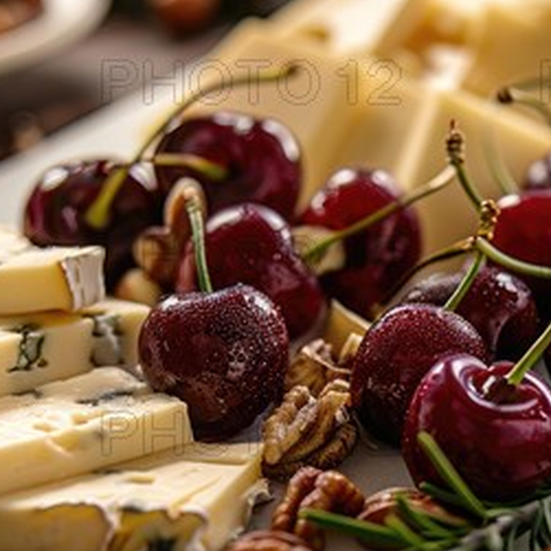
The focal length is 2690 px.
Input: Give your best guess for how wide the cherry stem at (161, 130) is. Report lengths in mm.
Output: 2 mm
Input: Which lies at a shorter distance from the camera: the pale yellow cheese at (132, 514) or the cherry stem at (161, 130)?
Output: The pale yellow cheese
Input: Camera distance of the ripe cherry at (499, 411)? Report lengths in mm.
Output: 436 mm
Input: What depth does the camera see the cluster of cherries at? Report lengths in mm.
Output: 496 mm
